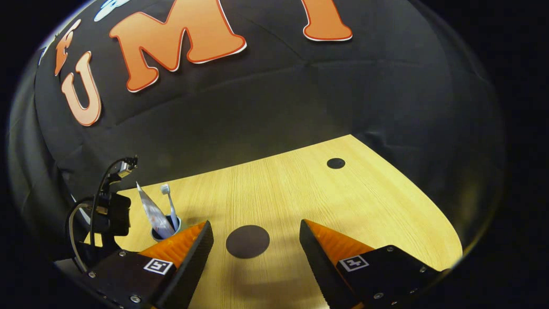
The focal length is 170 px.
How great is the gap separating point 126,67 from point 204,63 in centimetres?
24.7

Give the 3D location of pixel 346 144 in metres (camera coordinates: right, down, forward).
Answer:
(0.231, -0.034, 0.506)

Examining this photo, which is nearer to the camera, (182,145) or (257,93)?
(257,93)

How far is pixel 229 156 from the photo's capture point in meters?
0.537

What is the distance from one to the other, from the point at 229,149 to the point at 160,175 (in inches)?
12.45

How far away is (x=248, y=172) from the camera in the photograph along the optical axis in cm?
51.3

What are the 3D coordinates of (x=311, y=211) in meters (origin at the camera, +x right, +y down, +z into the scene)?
(0.078, 0.131, 0.323)

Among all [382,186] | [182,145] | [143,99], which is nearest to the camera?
[382,186]

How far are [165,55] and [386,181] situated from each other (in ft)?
2.100

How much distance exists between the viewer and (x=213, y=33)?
286 millimetres

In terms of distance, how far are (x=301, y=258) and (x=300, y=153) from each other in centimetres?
36.5

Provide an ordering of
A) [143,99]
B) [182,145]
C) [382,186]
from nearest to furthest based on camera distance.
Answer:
[382,186], [143,99], [182,145]

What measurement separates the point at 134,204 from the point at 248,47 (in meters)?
0.701

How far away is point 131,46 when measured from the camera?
234 millimetres

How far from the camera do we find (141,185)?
0.559 m

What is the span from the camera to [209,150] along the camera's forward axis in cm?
50.9

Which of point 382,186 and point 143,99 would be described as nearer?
point 382,186

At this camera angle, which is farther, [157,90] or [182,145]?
[182,145]

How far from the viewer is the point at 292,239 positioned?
271 millimetres

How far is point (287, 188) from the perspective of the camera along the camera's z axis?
1.337 ft

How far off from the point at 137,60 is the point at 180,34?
0.497 ft

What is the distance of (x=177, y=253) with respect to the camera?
0.269 ft

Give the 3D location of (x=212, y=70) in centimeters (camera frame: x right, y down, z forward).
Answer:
(-14.9, -24.0, 35.3)
